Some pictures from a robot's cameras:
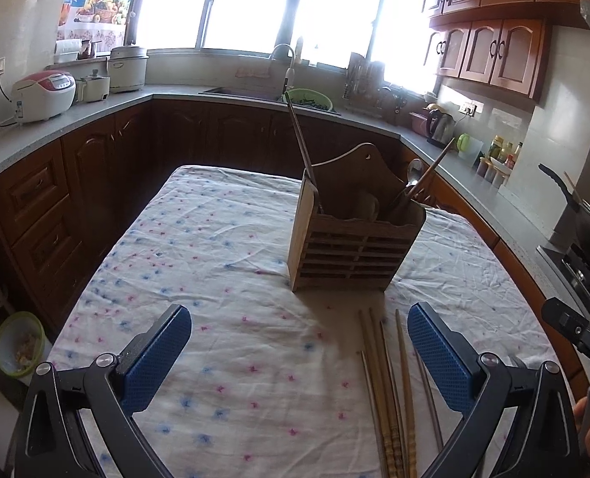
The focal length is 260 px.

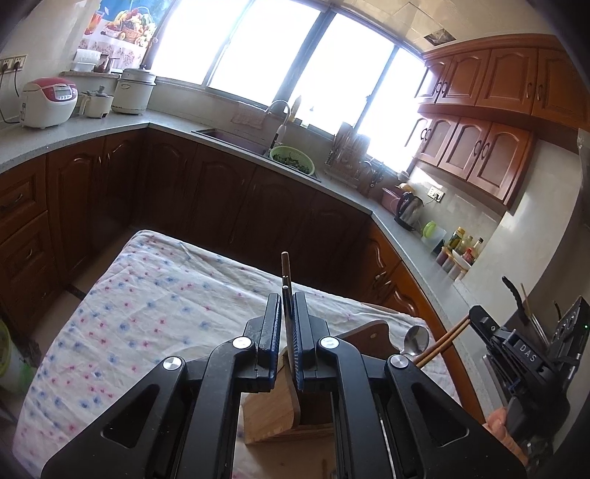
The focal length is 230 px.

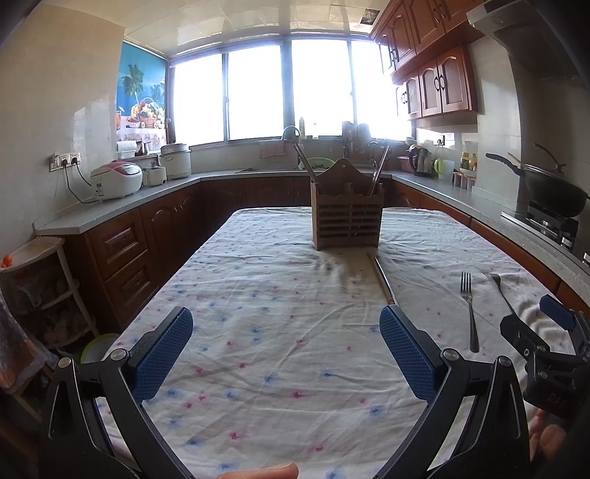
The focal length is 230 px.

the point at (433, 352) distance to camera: 6 cm.
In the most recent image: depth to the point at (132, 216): 92 cm.
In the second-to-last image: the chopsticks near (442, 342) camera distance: 18 cm.
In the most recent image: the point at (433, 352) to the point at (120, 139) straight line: 214 cm.
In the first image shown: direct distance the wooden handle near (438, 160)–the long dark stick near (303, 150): 18 cm.
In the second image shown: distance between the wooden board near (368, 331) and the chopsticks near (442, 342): 10 cm.
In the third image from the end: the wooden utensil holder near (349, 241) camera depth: 29 cm.
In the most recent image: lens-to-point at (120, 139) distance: 139 cm.
